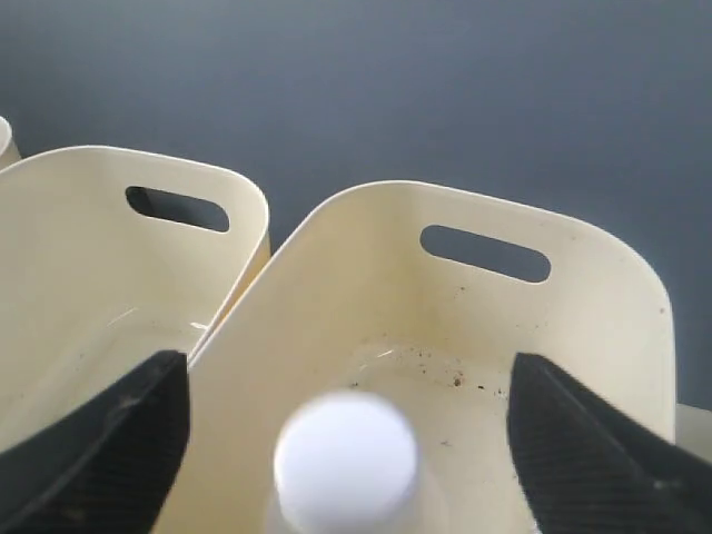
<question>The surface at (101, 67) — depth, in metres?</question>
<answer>0.747 m</answer>
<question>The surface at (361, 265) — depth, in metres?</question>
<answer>0.332 m</answer>
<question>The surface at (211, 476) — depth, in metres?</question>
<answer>0.245 m</answer>
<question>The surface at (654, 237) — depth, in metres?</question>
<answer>0.619 m</answer>
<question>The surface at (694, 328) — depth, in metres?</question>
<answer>0.682 m</answer>
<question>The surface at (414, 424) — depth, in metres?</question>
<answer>0.351 m</answer>
